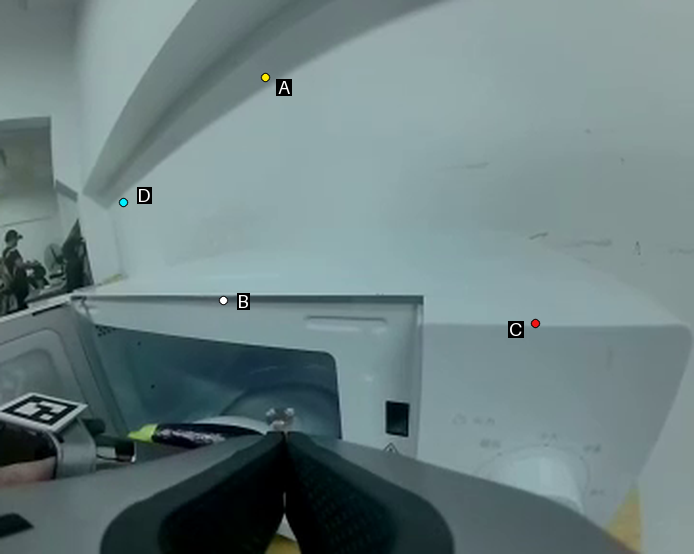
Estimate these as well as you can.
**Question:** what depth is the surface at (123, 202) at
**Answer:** 131.2 cm or so.

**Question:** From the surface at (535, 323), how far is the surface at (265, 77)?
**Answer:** Somewhere around 67.5 cm.

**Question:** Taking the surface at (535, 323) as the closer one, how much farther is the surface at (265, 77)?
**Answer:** About 45.6 cm further away.

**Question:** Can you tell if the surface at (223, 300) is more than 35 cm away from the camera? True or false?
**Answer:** False.

